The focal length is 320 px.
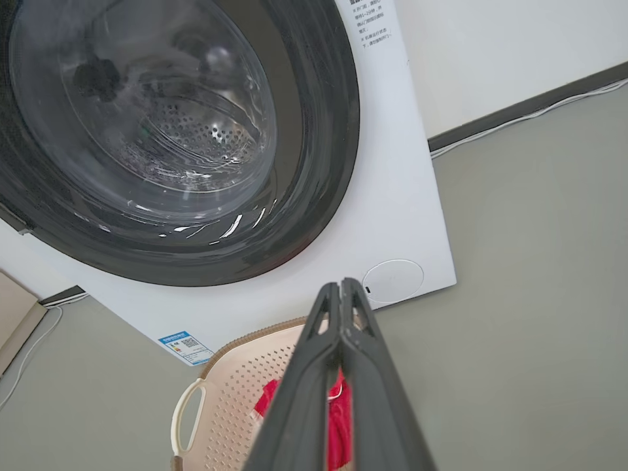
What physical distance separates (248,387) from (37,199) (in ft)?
1.450

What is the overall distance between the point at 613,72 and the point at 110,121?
1.239 metres

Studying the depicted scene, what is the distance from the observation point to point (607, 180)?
656 millimetres

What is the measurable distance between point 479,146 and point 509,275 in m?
0.557

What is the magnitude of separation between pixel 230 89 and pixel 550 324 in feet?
1.974

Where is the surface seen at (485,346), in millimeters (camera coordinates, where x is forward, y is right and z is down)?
(505, 288, 186)

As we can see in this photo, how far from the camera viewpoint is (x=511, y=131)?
3.210ft

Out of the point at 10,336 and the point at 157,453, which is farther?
the point at 10,336

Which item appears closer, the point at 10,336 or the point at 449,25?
the point at 449,25

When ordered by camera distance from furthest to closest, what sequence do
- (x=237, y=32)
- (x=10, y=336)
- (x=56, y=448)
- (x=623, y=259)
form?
(x=10, y=336) > (x=56, y=448) > (x=623, y=259) > (x=237, y=32)

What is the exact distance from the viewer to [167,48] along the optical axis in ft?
1.369

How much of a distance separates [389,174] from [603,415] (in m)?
0.432

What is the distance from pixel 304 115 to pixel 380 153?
118mm

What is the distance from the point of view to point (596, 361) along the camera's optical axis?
410 millimetres

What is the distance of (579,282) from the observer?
514 millimetres

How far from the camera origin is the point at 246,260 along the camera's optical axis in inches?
20.15

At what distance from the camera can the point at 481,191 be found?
817 millimetres

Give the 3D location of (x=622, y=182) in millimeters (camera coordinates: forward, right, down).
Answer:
(635, 666, -118)

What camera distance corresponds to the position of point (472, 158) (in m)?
0.953

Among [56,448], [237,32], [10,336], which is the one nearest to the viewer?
[237,32]

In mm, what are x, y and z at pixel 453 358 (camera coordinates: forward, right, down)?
(514, 237, 209)

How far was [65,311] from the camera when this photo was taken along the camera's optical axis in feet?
4.630

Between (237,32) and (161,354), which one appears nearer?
(237,32)
